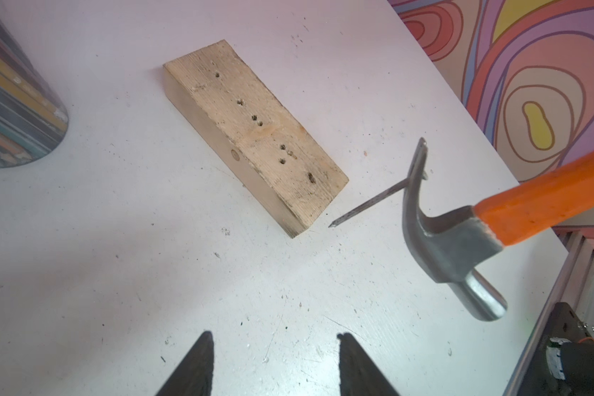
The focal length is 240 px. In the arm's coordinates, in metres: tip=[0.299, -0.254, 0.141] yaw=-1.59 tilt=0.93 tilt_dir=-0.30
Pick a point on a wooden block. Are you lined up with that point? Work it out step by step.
Wooden block: at (238, 116)
Going straight down, the gripper lands at: (222, 333)
Offset right in the image ≈ -0.007 m (measured in the arm's xy plane; from this camera angle, the point appears right of the landing spot)
Offset up in the image ≈ 0.184 m
Image right, in the arm's axes = (cos(yaw), sin(yaw)) = (cos(-1.59), sin(-1.59)) = (-0.019, -1.000)
Image up, in the arm's axes = (-sin(yaw), cos(yaw)) = (1.000, -0.019)
Move = offset right · image right + offset up · image up = -0.007 · (-0.019, -1.000) + 0.184 · (1.000, -0.019) = (0.184, 0.004) m
New position = tip + move = (0.299, -0.254) + (0.184, 0.004) = (0.483, -0.250) m
Length of the move = √(0.184² + 0.004²) = 0.184 m
Lined up (within 0.02 m)? 0.184 ≥ 0.02, so no
